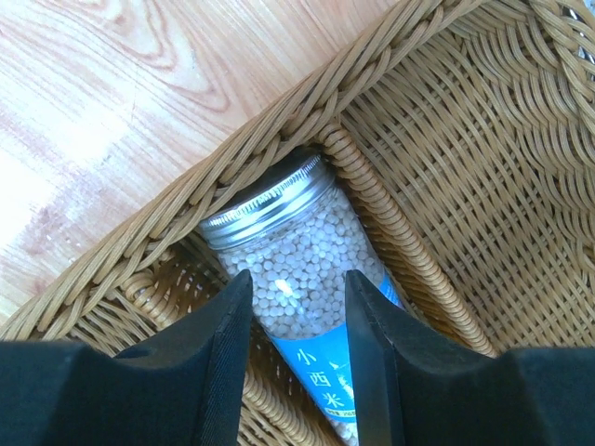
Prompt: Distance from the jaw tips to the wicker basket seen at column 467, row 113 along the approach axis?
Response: 96 mm

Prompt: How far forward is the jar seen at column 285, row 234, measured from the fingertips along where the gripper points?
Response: 9 mm

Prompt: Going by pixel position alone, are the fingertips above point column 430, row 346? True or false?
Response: True

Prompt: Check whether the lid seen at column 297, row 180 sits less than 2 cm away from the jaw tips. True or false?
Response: False

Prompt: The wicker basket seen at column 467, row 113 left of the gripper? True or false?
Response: False

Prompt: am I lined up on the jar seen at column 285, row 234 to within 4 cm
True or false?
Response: True

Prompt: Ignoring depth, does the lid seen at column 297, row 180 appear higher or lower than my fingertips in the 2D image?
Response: Higher

